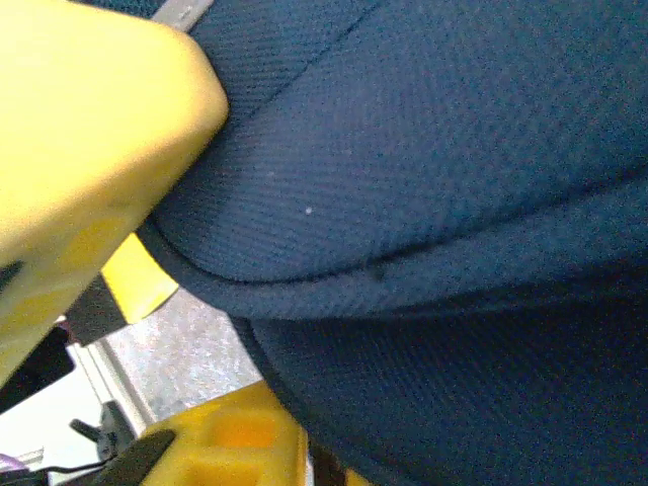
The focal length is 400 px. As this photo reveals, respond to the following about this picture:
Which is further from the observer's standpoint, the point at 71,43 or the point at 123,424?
the point at 123,424

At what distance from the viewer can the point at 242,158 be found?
61mm

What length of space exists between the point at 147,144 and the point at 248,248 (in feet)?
0.06

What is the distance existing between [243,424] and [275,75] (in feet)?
0.20

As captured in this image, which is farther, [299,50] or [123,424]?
[123,424]

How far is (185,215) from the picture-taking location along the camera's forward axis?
0.07 meters

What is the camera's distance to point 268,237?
0.184 feet

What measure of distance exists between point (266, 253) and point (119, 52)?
33mm

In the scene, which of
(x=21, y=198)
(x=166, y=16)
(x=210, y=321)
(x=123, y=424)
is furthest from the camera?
(x=123, y=424)

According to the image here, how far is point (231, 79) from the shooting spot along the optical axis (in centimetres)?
6.4

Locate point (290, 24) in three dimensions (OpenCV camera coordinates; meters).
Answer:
(-0.006, -0.033, 0.060)

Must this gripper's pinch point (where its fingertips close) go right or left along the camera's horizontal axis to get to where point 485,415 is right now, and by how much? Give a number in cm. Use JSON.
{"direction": "right", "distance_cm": 1.9}

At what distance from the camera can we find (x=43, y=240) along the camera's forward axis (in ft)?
0.14

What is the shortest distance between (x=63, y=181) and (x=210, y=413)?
0.04m

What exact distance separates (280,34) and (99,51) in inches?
1.00

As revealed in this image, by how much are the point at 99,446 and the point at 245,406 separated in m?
0.50

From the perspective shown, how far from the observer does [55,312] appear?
2.40 inches

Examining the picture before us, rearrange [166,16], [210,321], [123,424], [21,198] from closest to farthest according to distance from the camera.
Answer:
[21,198] → [166,16] → [210,321] → [123,424]

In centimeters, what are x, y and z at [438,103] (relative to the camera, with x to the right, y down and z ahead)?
(1.4, -1.7, 4.9)

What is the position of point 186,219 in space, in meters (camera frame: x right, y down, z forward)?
(-0.023, -0.003, 0.065)

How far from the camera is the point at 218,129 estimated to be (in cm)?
6.2

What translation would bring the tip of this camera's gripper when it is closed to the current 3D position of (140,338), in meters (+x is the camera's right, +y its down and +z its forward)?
(-0.190, 0.065, 0.304)

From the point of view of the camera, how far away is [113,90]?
0.05m

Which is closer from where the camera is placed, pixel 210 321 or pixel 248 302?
pixel 248 302

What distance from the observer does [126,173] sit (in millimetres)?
49

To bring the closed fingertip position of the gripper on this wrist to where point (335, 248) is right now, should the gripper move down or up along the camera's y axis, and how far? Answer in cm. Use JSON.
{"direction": "up", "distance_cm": 3.4}

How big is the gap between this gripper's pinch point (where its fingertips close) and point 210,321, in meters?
0.24
